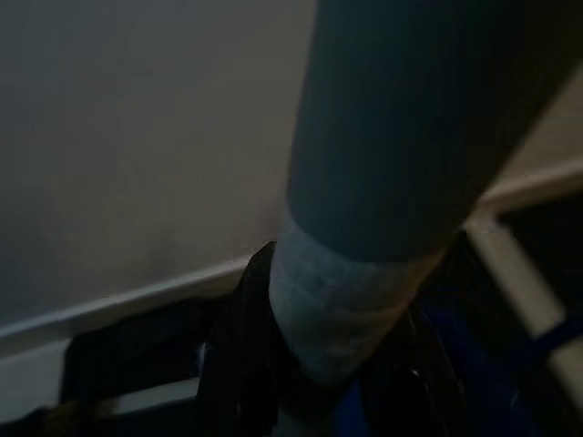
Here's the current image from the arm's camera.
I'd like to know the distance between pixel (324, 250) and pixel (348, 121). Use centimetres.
1.8 centimeters

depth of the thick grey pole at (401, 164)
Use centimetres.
4.3 centimeters

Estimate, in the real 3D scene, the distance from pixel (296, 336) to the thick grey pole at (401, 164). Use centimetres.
3.5 centimeters

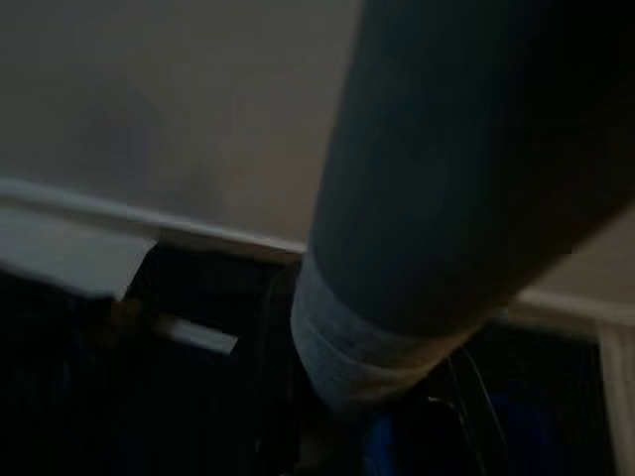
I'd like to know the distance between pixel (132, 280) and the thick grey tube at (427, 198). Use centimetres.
81.5 centimeters

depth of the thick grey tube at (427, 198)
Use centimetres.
3.9 centimeters

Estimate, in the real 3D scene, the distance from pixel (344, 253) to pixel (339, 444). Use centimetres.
4.3 centimeters

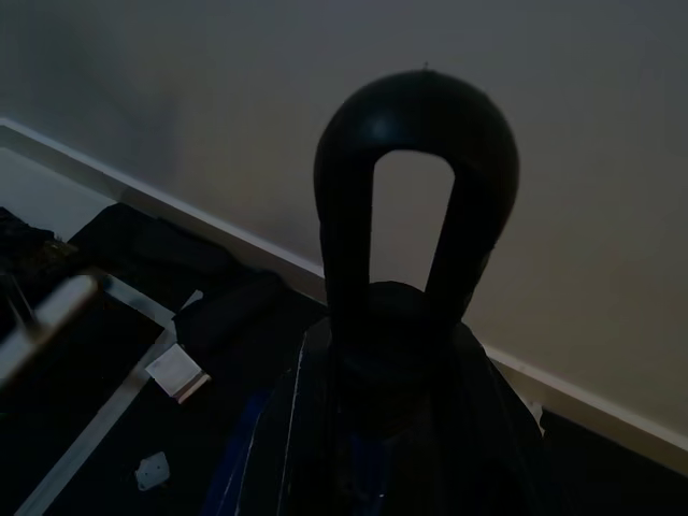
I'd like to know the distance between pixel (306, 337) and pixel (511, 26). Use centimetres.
33.6 centimeters

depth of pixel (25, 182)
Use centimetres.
88.7 centimeters

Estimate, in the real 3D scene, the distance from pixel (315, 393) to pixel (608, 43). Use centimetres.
35.1 centimeters

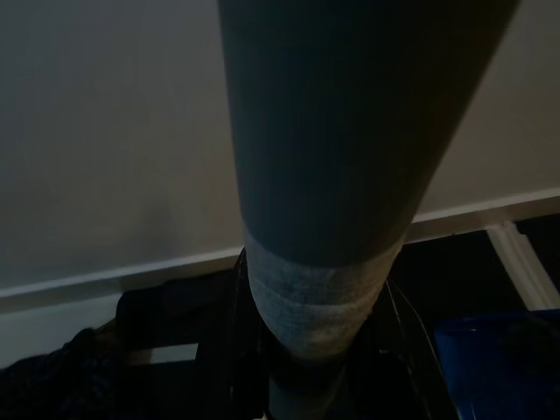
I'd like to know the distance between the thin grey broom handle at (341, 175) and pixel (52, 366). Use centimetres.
87.8 centimeters

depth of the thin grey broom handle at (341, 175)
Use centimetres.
4.8 centimeters

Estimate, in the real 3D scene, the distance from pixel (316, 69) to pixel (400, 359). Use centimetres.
5.0 centimeters

